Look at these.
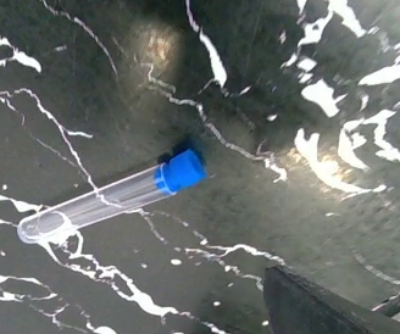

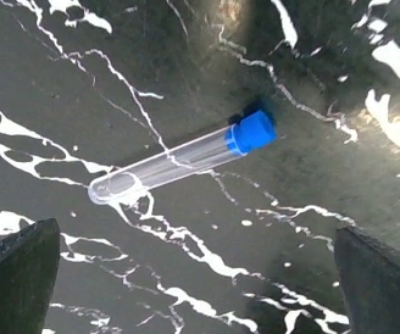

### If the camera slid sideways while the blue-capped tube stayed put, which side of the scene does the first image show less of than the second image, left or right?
left

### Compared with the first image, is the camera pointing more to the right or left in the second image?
left

